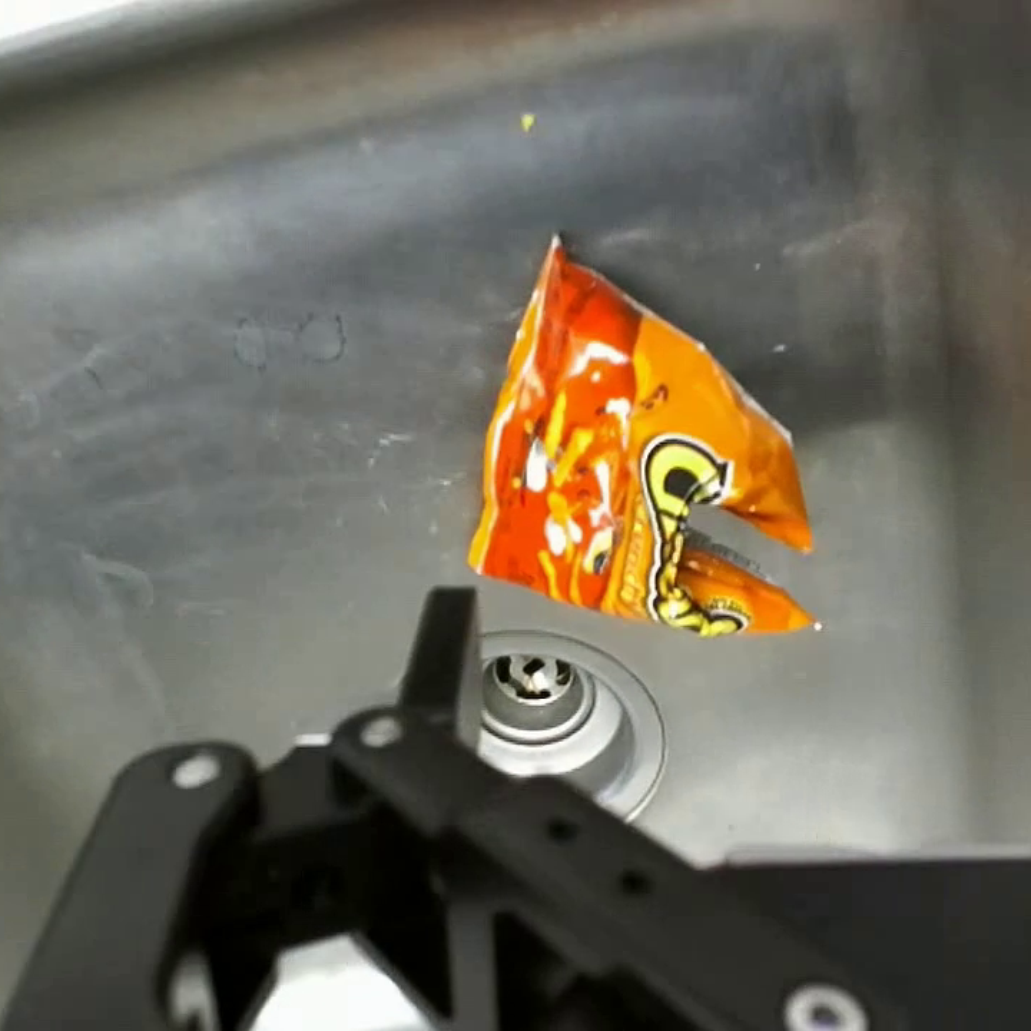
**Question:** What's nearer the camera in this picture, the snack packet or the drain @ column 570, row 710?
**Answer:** The snack packet.

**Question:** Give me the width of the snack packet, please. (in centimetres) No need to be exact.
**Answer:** 9 centimeters.

